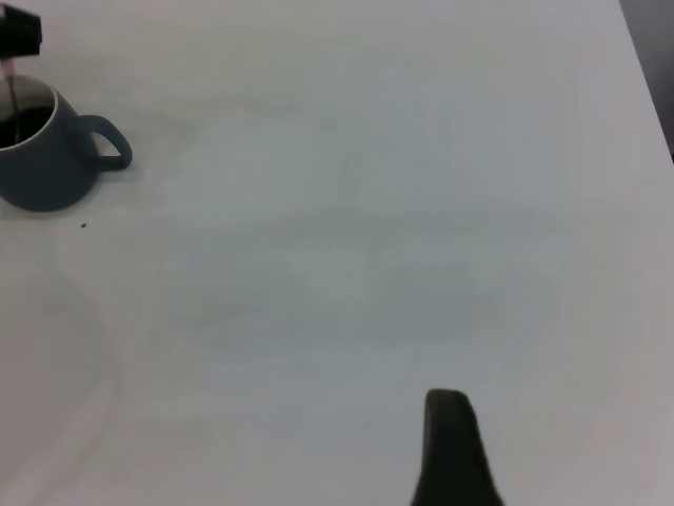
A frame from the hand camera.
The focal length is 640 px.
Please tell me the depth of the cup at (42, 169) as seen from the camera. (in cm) The cup at (42, 169) has a depth from the camera of 51.5 centimetres.
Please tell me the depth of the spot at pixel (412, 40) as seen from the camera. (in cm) The spot at pixel (412, 40) has a depth from the camera of 65.9 centimetres.
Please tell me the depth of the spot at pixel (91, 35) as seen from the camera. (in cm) The spot at pixel (91, 35) has a depth from the camera of 66.6 centimetres.
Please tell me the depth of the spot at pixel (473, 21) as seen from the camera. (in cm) The spot at pixel (473, 21) has a depth from the camera of 67.1 centimetres.
